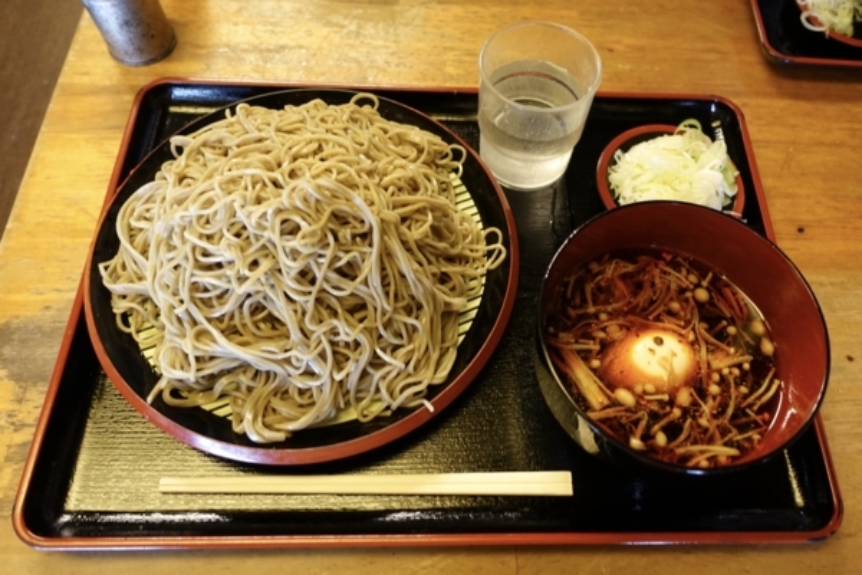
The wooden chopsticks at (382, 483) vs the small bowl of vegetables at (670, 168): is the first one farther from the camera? No
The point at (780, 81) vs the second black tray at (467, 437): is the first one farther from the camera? Yes
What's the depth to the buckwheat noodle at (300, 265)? Estimated at 41.8 centimetres.
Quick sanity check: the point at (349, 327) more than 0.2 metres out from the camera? Yes
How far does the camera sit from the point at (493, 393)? 45.4 centimetres or so.
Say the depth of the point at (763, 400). It's about 42.1 centimetres away.
